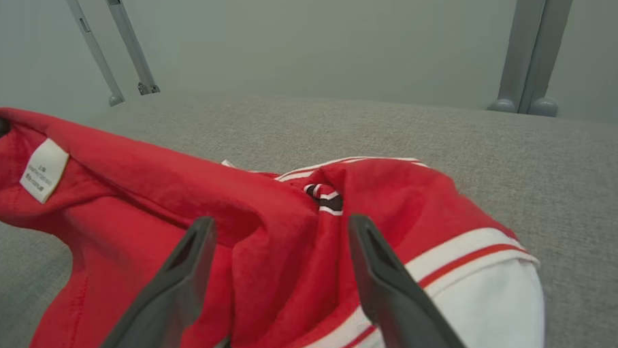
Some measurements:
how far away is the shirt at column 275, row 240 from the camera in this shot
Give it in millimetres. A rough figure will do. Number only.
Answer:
134
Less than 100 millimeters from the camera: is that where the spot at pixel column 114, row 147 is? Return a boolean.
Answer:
False
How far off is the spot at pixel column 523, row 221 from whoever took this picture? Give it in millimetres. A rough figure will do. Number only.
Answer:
204
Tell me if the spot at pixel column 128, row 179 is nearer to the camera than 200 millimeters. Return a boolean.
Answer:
True
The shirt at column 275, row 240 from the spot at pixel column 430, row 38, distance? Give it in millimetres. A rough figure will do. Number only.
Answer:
575
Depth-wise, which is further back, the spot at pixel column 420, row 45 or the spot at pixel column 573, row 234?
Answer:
spot at pixel column 420, row 45
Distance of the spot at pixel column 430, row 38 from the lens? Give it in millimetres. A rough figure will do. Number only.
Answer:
603
